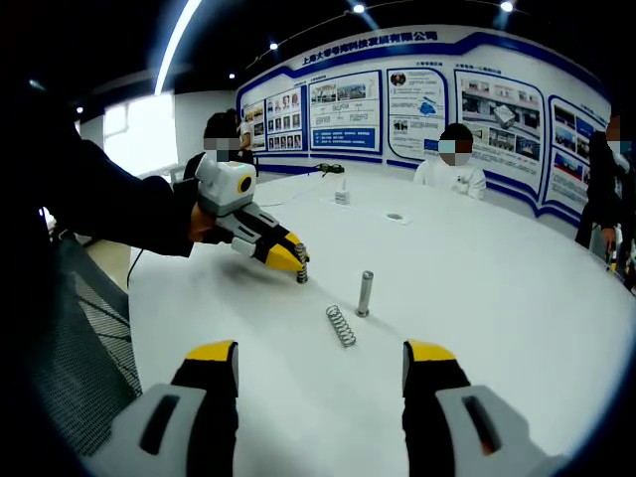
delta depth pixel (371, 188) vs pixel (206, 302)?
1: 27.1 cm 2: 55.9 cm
2: 55.9 cm
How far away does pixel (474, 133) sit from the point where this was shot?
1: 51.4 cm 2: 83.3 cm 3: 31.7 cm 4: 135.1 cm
4: 135.1 cm
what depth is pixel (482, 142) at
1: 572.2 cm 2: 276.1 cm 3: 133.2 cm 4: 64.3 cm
3: 133.2 cm
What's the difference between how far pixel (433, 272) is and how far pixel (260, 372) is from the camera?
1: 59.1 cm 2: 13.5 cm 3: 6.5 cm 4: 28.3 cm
2: 13.5 cm
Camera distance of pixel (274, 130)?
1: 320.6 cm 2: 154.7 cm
1: 320.6 cm
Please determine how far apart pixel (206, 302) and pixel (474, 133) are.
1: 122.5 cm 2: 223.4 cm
2: 223.4 cm
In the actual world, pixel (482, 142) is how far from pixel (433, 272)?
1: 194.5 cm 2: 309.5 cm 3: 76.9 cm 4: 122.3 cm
1: 194.5 cm
